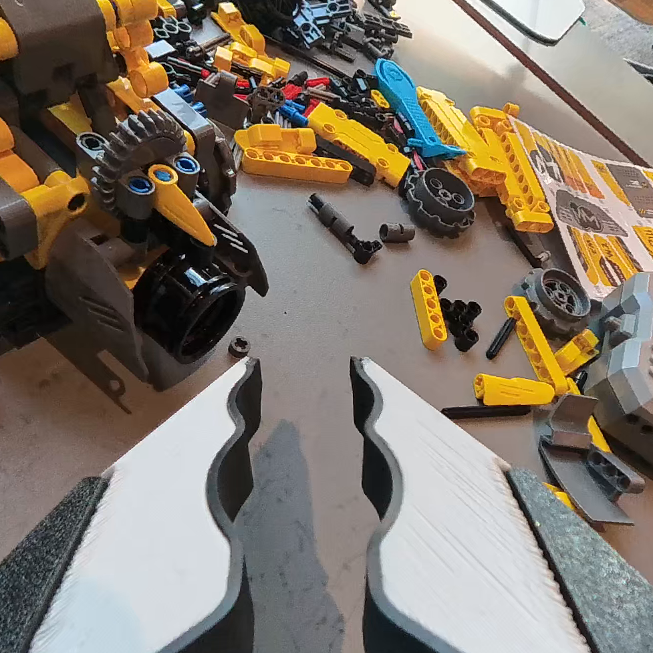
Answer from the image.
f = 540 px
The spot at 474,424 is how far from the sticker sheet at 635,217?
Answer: Estimated: 25.4 centimetres.
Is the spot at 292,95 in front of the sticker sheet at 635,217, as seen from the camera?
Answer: yes
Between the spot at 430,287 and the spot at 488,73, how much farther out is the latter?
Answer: Around 18.5 centimetres deeper.
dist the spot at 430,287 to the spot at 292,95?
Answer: approx 13.1 centimetres
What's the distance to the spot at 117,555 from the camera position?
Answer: 7.3 centimetres, roughly.
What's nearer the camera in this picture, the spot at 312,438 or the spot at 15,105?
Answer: It's the spot at 15,105.
